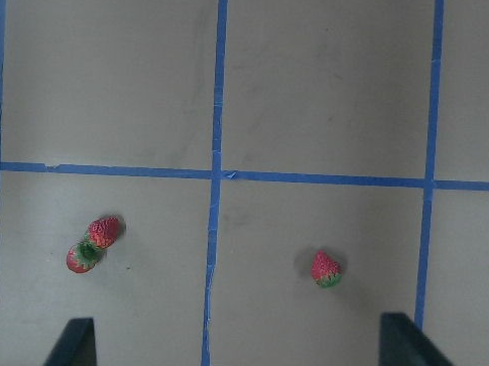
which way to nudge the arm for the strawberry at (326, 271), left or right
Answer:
right
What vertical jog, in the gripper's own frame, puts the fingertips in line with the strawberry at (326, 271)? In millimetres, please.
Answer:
down by 97
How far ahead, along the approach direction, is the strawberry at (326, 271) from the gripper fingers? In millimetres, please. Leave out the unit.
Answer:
326
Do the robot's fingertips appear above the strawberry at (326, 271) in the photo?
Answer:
no
